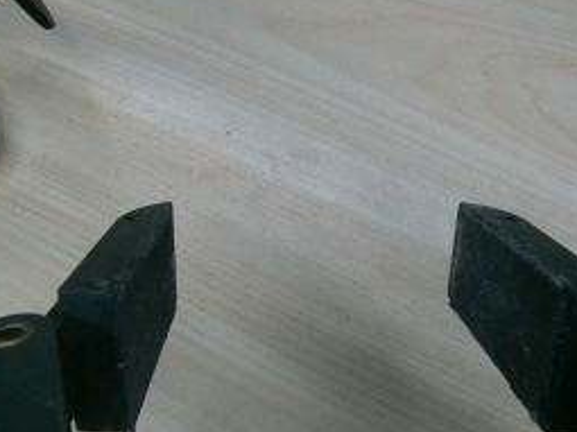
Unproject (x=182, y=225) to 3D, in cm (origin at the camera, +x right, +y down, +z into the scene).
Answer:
(-3.2, 0.3, 14.6)

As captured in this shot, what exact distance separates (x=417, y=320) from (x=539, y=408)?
2.33 inches

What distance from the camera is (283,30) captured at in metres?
0.172

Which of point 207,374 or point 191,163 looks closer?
point 207,374

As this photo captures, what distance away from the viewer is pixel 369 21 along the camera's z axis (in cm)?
17.1

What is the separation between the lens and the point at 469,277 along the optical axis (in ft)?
0.308

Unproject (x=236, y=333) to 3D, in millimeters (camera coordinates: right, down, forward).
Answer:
(-14, 32, 134)

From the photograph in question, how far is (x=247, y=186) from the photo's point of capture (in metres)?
0.150

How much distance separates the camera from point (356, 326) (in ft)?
0.437

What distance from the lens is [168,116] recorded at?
6.32 inches

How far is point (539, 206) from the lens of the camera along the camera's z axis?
14.4cm

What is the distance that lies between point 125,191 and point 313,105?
0.216 ft

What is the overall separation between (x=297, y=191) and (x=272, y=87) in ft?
0.128

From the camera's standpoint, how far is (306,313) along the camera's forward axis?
0.443 feet

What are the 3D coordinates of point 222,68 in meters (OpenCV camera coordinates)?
(-0.023, -0.050, 0.167)

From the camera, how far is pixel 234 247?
0.143 m

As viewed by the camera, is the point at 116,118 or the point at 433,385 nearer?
the point at 433,385

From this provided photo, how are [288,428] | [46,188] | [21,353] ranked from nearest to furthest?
[21,353] < [288,428] < [46,188]

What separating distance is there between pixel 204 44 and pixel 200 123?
0.107 ft

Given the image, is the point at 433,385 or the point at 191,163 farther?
the point at 191,163

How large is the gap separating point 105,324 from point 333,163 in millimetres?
99

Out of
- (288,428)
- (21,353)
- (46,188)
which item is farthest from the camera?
(46,188)

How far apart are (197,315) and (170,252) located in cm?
4.7
